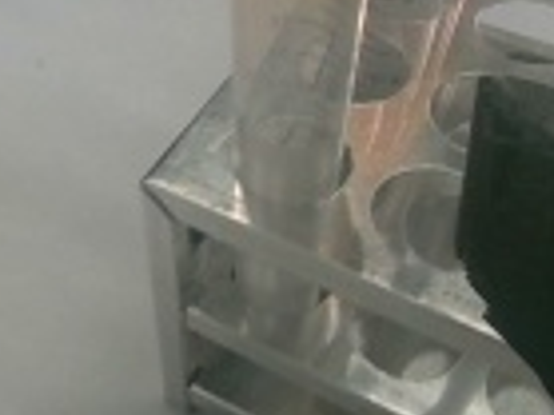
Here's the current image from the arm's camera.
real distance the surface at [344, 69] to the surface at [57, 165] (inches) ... 5.3
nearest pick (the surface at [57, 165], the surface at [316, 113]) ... surface at [316, 113]
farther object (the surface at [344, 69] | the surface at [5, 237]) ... surface at [5, 237]
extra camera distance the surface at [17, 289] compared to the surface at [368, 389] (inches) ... 2.3
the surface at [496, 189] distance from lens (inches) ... 3.9
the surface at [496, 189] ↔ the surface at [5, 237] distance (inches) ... 5.7
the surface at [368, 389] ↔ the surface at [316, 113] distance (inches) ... 2.0
